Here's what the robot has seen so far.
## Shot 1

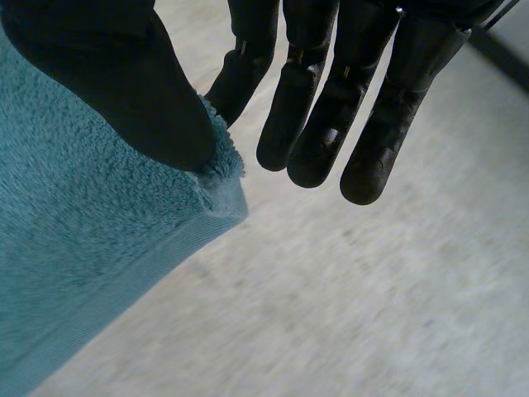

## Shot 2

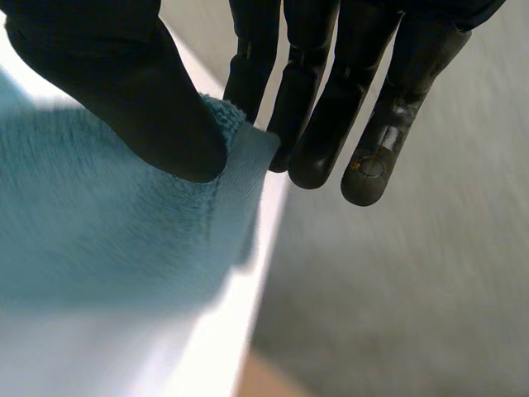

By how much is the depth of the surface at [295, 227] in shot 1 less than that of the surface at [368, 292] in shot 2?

11.5 cm

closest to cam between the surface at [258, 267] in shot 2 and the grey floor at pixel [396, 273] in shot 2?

the surface at [258, 267] in shot 2

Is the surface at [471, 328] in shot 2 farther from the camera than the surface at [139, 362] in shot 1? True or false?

true

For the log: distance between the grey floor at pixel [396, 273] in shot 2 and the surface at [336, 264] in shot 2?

14.0 cm

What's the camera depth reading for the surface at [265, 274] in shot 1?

62.1 cm

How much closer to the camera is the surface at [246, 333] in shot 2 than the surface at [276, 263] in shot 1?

31.9 cm

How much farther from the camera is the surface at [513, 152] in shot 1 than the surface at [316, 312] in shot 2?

13.4 cm

